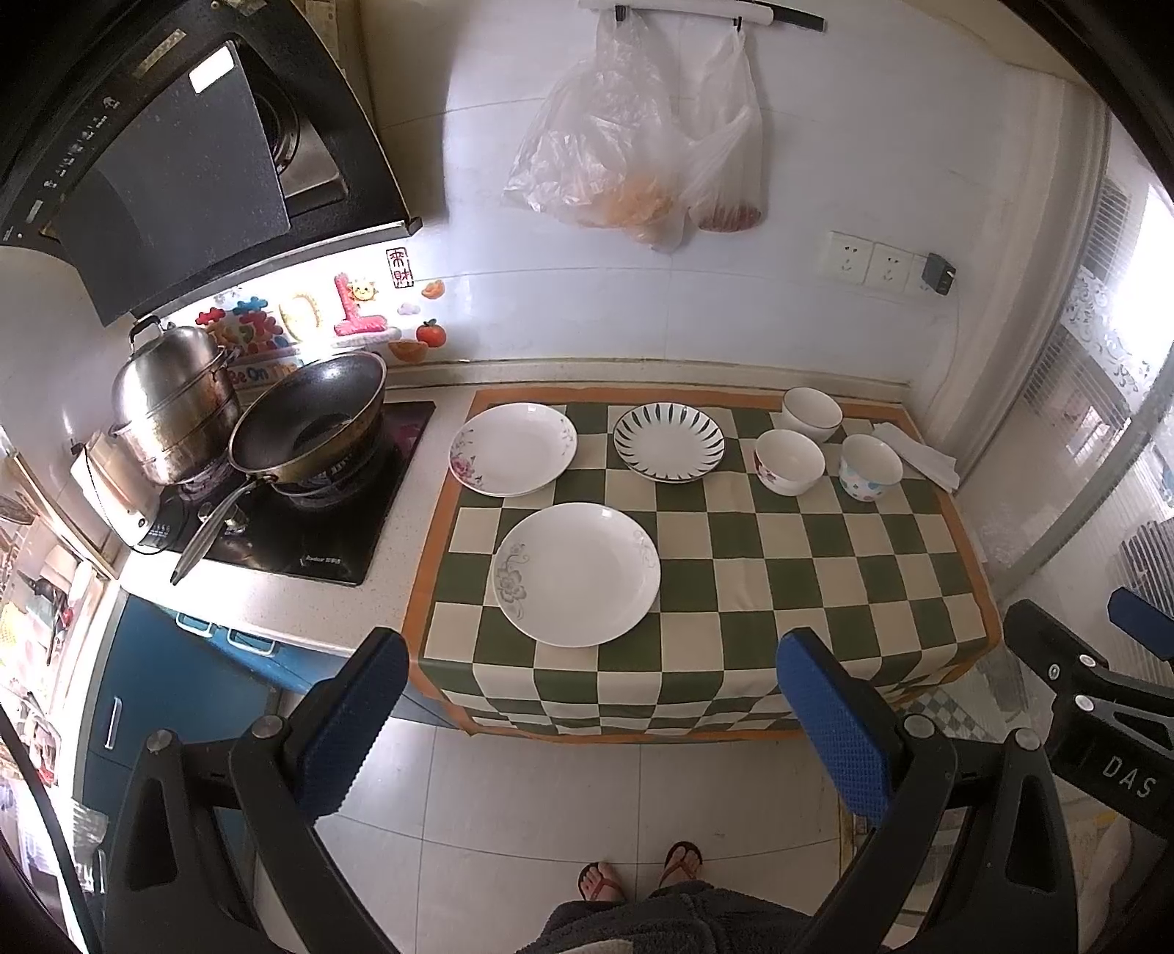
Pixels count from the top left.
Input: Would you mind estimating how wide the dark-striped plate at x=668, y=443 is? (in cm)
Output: I'd say 18.7 centimetres.
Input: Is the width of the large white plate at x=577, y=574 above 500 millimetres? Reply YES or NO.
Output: NO
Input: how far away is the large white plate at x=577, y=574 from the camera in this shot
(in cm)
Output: Maybe 60.3 centimetres.
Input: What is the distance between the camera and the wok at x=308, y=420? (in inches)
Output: Roughly 29.0 inches from the viewpoint.
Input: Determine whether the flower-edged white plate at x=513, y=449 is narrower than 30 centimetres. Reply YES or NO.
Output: YES
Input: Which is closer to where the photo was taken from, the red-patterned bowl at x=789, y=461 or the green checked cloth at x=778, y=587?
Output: The green checked cloth is nearer the lens.
